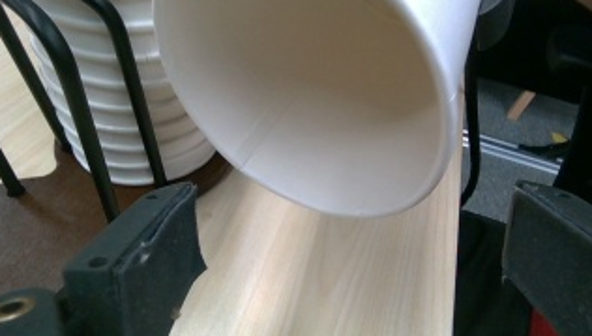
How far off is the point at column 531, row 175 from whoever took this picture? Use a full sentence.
Measured from the camera, the point at column 531, row 175 is 49.8 inches away.
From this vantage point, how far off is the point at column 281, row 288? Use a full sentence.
The point at column 281, row 288 is at a depth of 8.6 inches.
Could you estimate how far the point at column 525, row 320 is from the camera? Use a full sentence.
The depth of the point at column 525, row 320 is 10.5 inches.
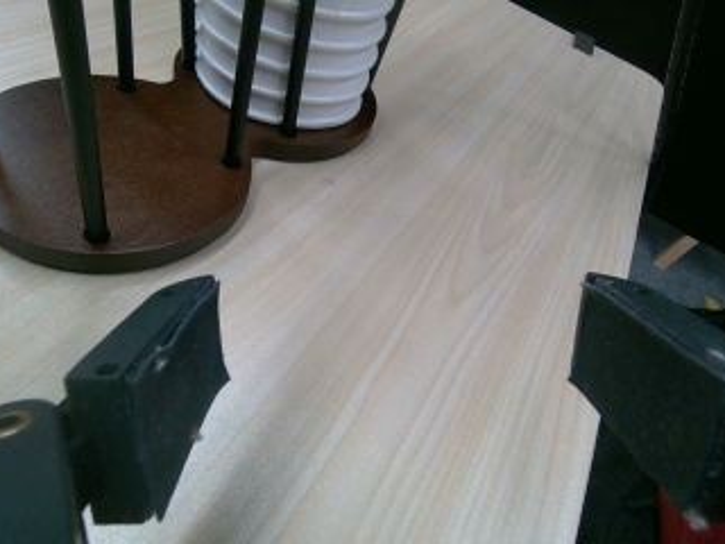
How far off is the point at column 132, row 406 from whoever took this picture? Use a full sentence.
Measured from the camera, the point at column 132, row 406 is 2.5 inches away.
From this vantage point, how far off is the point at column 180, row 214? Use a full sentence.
The point at column 180, row 214 is at a depth of 7.2 inches.
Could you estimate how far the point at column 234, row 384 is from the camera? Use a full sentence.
The depth of the point at column 234, row 384 is 6.3 inches.
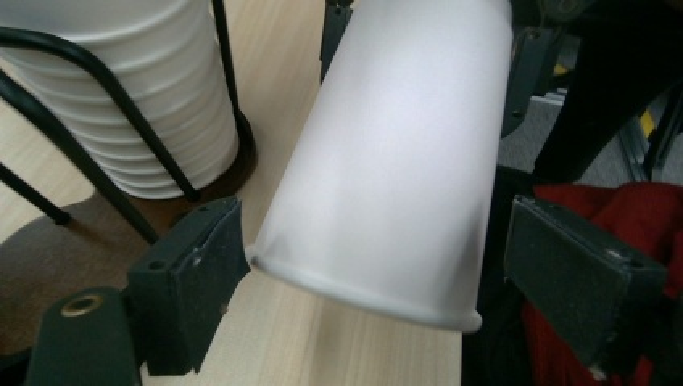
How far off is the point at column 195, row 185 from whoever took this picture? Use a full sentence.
Measured from the camera, the point at column 195, row 185 is 8.6 inches away.
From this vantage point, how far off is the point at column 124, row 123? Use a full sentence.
The point at column 124, row 123 is at a depth of 6.3 inches.
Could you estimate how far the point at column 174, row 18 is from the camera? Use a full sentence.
The depth of the point at column 174, row 18 is 5.5 inches.
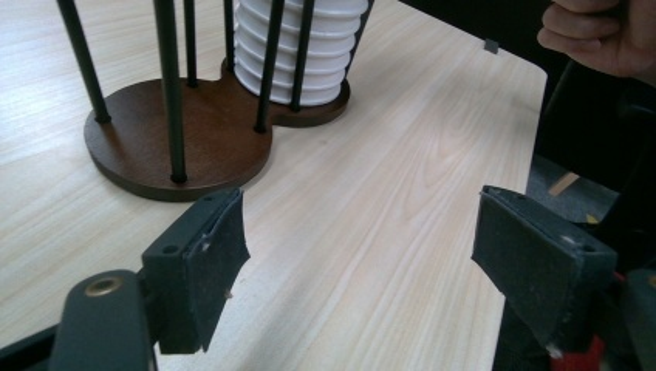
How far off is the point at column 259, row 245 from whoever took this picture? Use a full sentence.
Measured from the camera, the point at column 259, row 245 is 7.1 inches away.
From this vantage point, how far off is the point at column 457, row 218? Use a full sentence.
The point at column 457, row 218 is at a depth of 9.1 inches.
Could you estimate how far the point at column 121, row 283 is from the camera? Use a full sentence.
The depth of the point at column 121, row 283 is 2.4 inches.
